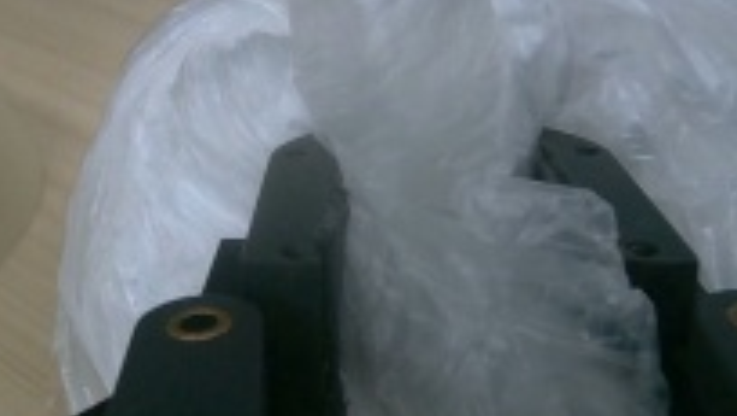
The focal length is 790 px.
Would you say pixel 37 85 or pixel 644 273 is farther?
pixel 37 85

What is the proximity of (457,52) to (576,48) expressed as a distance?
0.021 metres

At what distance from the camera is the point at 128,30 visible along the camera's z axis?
0.721 ft

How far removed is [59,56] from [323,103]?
0.464ft

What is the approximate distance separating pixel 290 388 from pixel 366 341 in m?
0.013

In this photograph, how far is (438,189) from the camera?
9.1 centimetres

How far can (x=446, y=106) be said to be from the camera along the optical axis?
9.9 cm

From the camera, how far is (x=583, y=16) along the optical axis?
11.9 cm

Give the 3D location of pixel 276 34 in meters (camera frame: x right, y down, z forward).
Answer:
(-0.014, -0.027, 0.120)

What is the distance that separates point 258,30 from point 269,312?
59 millimetres

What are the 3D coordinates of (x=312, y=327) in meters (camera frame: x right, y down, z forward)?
(-0.005, 0.011, 0.074)

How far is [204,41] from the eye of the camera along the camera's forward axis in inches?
4.72

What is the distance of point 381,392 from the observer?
0.279 feet

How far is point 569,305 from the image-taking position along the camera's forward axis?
0.078 m

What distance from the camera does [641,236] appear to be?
0.256 feet

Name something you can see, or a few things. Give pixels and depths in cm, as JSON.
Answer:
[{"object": "crumpled plastic bag", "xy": [608, 30], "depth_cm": 11.7}]

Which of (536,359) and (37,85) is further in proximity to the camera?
(37,85)

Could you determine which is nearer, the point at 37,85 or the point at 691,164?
the point at 691,164
